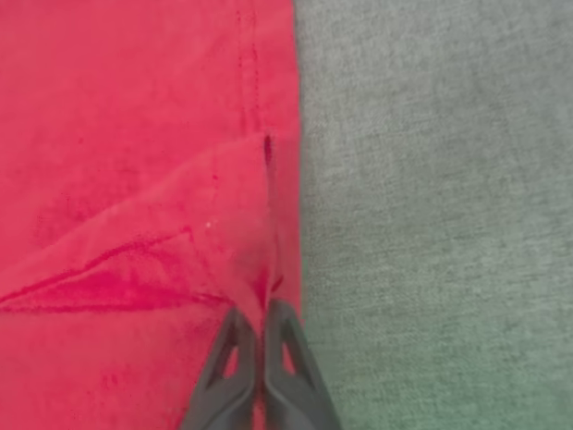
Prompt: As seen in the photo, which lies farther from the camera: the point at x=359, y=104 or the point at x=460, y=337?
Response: the point at x=359, y=104

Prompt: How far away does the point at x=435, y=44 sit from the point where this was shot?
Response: 15.0 centimeters

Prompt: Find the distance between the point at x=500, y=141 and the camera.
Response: 13.4 centimeters

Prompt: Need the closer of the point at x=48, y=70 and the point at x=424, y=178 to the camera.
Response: the point at x=424, y=178

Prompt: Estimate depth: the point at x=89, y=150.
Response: 15.4 centimeters

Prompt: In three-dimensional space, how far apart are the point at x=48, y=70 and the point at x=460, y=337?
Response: 17.1 centimeters

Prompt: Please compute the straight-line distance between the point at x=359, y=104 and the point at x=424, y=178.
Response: 3.3 centimeters

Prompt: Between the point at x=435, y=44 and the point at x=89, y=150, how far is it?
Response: 12.0 centimeters

